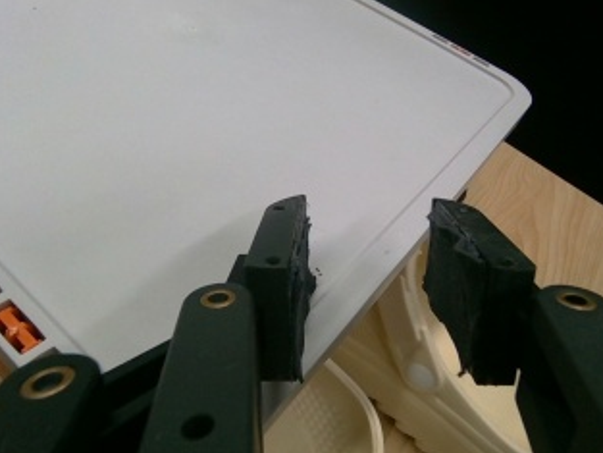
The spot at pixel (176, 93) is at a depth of 14.7cm.
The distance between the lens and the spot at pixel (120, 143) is 12.7cm.
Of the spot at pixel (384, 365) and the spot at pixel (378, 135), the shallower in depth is the spot at pixel (378, 135).
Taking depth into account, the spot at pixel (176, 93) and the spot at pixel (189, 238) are 6.3cm apart.
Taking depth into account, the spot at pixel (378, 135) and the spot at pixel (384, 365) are 15.6cm apart.
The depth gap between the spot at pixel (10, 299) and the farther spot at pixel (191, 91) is 6.3cm.
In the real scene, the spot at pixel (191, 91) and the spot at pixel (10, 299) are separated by 9.1cm, point to point.
